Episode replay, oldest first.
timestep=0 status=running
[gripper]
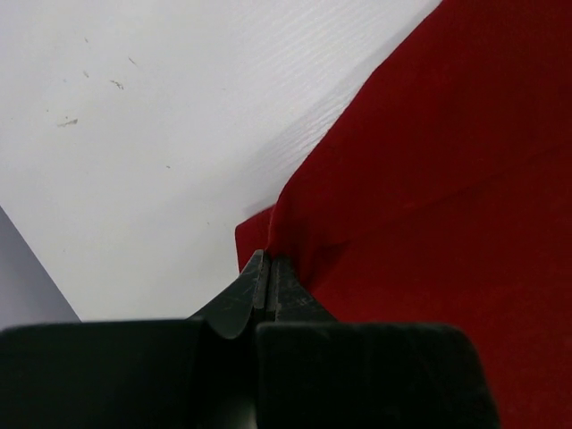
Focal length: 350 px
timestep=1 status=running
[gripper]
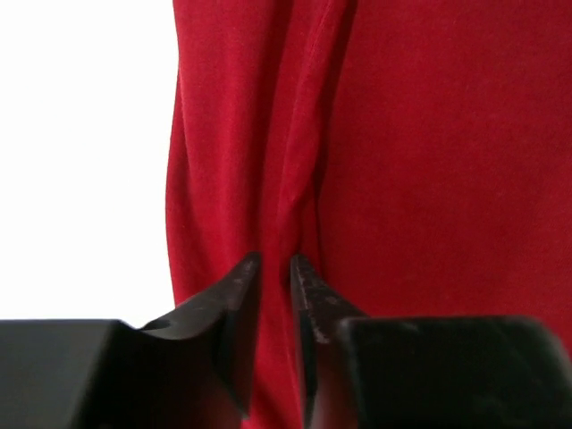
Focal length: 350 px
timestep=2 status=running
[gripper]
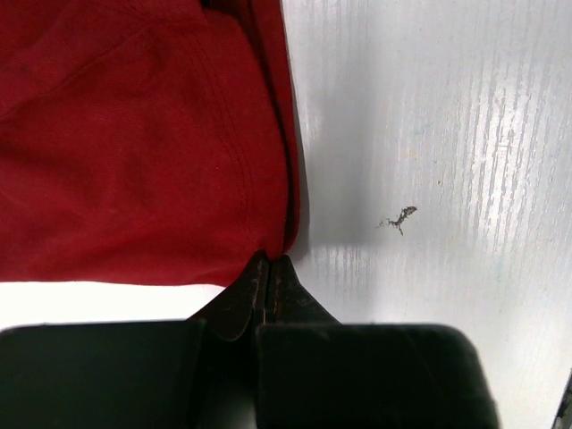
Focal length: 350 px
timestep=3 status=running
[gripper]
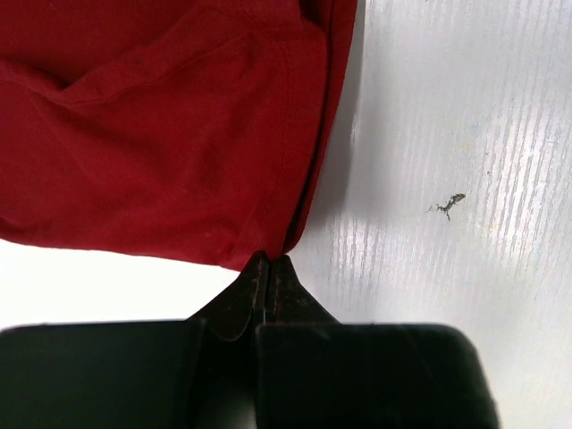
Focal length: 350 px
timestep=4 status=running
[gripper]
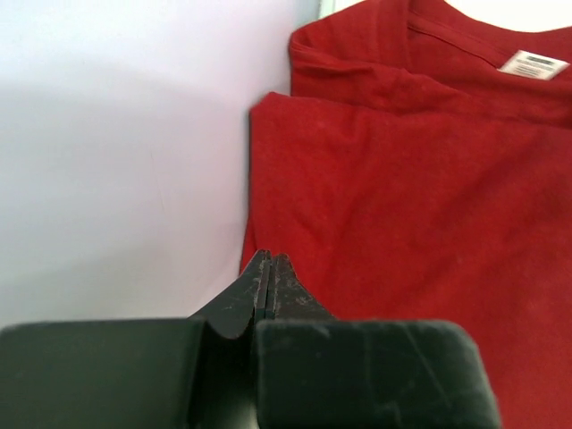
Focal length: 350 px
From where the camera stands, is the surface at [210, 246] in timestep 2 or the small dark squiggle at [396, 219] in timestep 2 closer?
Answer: the small dark squiggle at [396, 219] in timestep 2
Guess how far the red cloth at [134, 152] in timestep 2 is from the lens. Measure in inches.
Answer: 5.8 inches
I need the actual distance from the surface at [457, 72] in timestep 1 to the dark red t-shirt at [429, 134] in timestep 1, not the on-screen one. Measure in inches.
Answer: 0.8 inches
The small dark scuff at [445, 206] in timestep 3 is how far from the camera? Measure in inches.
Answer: 6.0 inches
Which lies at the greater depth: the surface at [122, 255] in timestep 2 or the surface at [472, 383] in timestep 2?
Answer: the surface at [122, 255] in timestep 2
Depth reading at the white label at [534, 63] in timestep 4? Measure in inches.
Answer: 8.1 inches
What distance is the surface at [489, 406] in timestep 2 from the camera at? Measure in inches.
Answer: 1.2 inches
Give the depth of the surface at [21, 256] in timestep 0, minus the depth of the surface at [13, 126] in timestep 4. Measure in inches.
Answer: 8.9 inches
